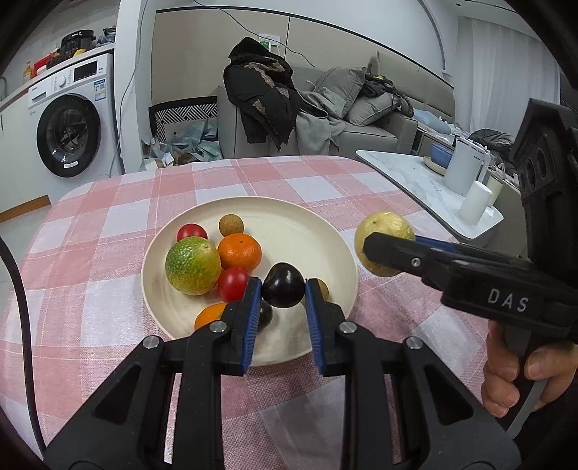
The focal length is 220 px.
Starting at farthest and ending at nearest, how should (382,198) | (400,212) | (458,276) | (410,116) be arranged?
(410,116) > (382,198) > (400,212) > (458,276)

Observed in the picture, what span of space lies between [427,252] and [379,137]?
1425 mm

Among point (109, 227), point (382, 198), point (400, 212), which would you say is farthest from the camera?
point (382, 198)

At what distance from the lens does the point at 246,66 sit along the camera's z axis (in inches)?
33.26

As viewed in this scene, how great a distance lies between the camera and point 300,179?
0.381 meters

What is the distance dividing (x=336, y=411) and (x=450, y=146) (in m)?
1.252

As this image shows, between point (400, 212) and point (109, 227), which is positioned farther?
point (400, 212)

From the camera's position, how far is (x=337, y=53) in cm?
144.3

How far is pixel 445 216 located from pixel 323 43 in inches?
67.33

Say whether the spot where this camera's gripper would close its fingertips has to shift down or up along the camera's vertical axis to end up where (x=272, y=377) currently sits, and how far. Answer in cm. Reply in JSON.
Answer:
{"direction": "down", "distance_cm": 7.6}

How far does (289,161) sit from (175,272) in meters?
0.344

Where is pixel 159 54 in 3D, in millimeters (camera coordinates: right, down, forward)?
(-880, -1224, 1033)

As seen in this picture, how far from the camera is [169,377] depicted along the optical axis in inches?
2.43

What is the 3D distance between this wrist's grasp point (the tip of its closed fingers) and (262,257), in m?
0.096

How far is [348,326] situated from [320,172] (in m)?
0.369

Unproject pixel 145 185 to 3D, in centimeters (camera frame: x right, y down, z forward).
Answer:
(-23.4, -6.9, 32.0)

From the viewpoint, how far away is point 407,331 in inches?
6.63

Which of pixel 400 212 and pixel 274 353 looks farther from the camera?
pixel 400 212

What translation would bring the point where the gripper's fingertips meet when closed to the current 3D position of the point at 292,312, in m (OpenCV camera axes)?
(0.008, 0.039, 0.049)

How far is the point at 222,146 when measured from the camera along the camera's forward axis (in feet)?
4.566

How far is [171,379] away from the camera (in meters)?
0.062

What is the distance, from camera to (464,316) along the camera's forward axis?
177 mm

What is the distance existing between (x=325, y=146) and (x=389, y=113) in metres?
0.727

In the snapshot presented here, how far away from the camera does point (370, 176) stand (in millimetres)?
436

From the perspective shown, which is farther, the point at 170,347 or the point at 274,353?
the point at 274,353

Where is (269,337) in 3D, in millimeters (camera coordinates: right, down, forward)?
(-11, 87, 158)

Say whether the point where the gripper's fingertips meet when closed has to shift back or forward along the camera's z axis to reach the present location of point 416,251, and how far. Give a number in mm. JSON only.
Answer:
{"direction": "back", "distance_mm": 26}
